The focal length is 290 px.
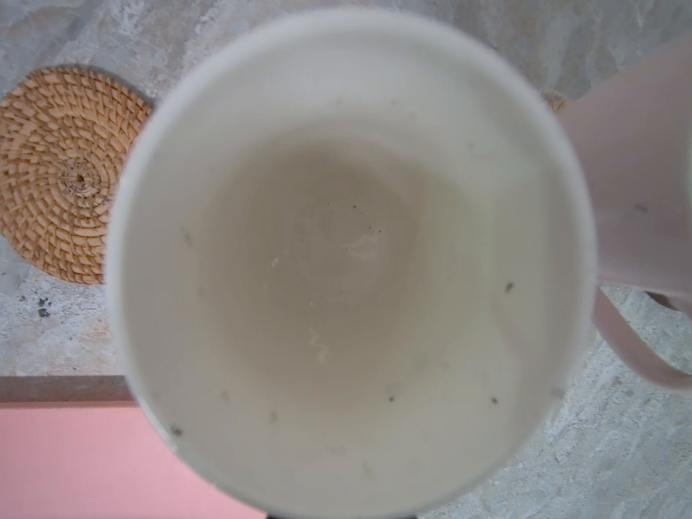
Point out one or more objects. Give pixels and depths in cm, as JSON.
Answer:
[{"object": "pink mug", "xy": [652, 202], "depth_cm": 8.4}]

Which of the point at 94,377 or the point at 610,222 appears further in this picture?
the point at 94,377

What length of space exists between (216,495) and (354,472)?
7.37 inches

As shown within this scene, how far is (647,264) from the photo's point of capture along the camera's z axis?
0.093 m

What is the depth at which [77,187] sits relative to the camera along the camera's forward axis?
6.47 inches

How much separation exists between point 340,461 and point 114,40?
0.737 feet

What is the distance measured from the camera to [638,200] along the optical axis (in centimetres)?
8.7

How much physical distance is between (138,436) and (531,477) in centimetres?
27.3

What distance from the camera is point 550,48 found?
0.600 ft

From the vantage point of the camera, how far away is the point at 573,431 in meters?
0.206

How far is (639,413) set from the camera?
21.0 centimetres

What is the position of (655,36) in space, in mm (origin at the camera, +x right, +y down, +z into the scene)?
(183, -122, 187)

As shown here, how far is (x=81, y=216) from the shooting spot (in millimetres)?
165

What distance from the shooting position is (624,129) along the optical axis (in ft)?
0.301

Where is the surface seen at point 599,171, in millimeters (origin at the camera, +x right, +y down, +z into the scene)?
(81, -26, 98)

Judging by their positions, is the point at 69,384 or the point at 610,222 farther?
the point at 69,384

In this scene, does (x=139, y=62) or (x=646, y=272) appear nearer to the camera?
(x=646, y=272)
